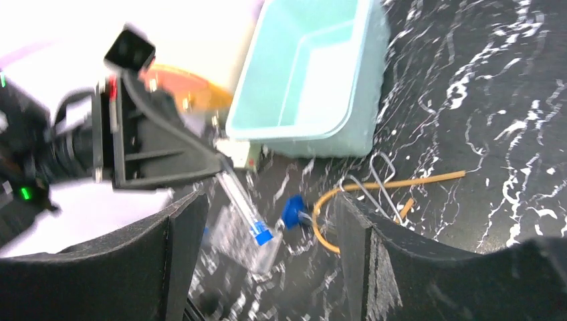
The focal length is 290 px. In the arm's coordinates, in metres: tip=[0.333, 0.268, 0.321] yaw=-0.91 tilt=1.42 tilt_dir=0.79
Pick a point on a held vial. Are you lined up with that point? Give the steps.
Held vial: at (246, 208)
Spot straight below the gripper: (429, 266)
Error right in the image ~ -0.066 m
Error up in the image ~ 0.022 m
Image right, in the arm's axes = (cos(yaw), sin(yaw)) = (cos(-0.91), sin(-0.91)) = (0.614, -0.790)
Image up, in the arm's axes = (-sin(yaw), cos(yaw)) = (0.790, 0.614)
Move = error right * image right + error up * image up = -0.066 * (0.614, -0.790) + 0.022 * (0.790, 0.614) = (-0.023, 0.066) m
Target = tip + move = (0.333, 0.268) + (-0.023, 0.066) = (0.310, 0.334) m
Length of the move = sqrt((-0.023)**2 + 0.066**2) = 0.070 m
Lined up (within 0.02 m)? 0.070 >= 0.02, so no
